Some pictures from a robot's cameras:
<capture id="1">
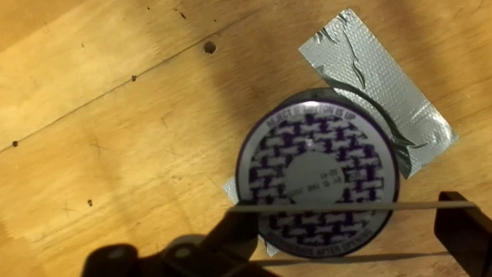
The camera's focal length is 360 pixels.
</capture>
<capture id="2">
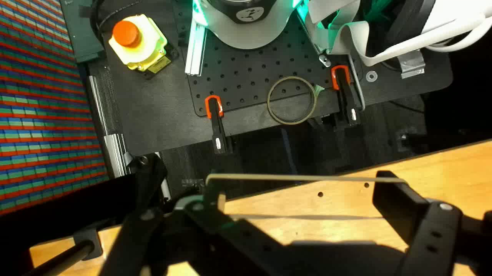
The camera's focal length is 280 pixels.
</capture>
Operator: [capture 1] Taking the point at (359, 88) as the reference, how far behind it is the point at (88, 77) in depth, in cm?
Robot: 5.1 cm, approximately.
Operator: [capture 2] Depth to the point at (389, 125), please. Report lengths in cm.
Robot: It's roughly 137.1 cm from the lens.
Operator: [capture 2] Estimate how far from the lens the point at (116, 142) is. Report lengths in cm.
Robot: Roughly 141.1 cm from the viewpoint.
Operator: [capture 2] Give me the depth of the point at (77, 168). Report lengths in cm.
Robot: Around 116.1 cm.
